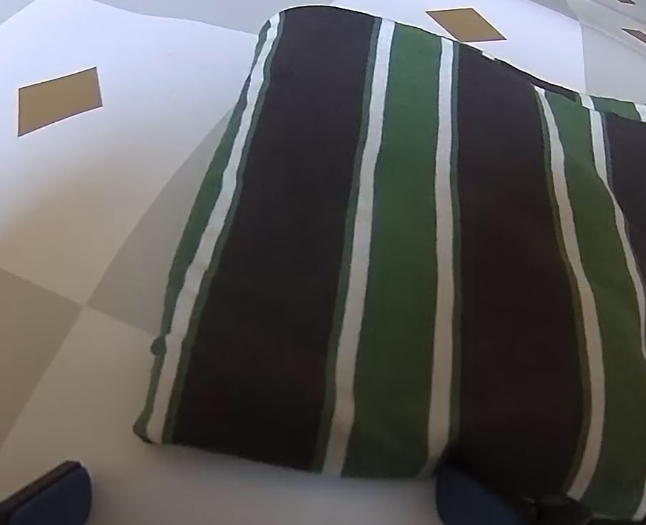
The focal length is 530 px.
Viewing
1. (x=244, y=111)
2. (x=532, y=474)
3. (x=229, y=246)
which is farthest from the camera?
(x=244, y=111)

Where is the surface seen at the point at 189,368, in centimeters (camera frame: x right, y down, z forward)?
(-3.6, 2.9, 14.0)

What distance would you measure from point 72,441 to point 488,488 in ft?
0.393

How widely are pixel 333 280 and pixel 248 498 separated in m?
0.070

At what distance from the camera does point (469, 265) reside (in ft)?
0.565

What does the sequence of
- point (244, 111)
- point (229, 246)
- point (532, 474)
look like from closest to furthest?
1. point (532, 474)
2. point (229, 246)
3. point (244, 111)

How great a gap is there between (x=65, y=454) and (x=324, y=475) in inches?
3.12

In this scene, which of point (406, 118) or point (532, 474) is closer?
point (532, 474)

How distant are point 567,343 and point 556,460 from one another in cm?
3.9

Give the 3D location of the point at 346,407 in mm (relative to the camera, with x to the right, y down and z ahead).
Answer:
(7, 39, 139)

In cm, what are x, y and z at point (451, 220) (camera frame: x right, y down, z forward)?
(4.5, -1.5, 18.2)

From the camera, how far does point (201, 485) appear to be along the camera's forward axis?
14.0 centimetres

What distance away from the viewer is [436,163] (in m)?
0.195

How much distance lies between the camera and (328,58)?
0.670 ft

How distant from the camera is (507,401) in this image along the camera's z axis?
5.68 inches

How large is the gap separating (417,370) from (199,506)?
7.4 cm

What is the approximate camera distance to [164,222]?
0.637 ft

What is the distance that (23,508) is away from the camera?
90mm

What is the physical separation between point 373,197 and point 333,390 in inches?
2.81

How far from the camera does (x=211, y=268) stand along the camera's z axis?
162 mm

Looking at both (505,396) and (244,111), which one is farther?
(244,111)

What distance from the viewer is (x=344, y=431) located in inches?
5.38

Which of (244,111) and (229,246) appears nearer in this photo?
(229,246)
